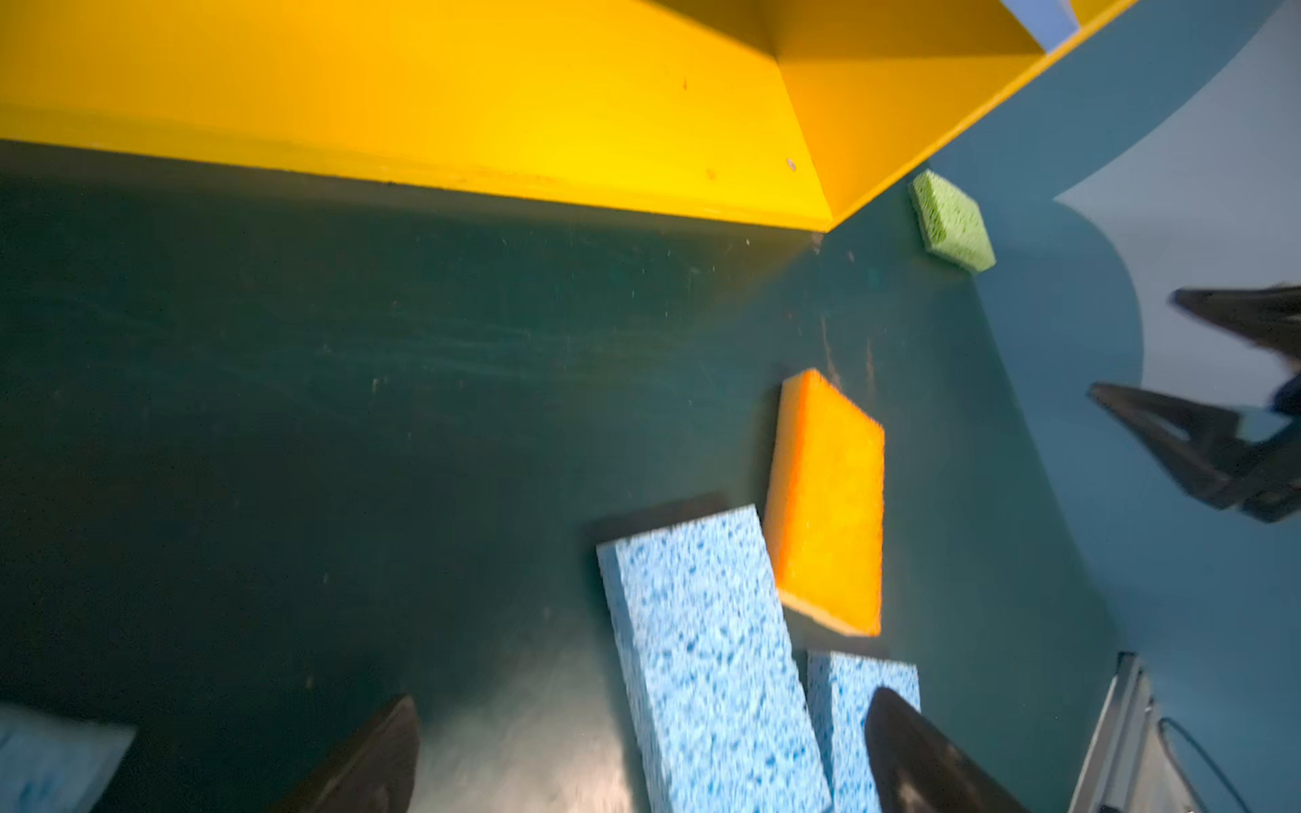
Which side should I shove the green sponge at pixel x=951, y=218 from, left or right, so it slides out of the frame across the more distant side edge? Answer: right
If this photo were printed on clear film and viewed from the back, would the green sponge at pixel x=951, y=218 be on the left or right of the blue sponge at pixel x=702, y=639? Answer: left
When a scanner sweeps this picture from top to bottom, does it reach the orange sponge at pixel x=824, y=515 later than the blue sponge at pixel x=702, y=639? Answer: no
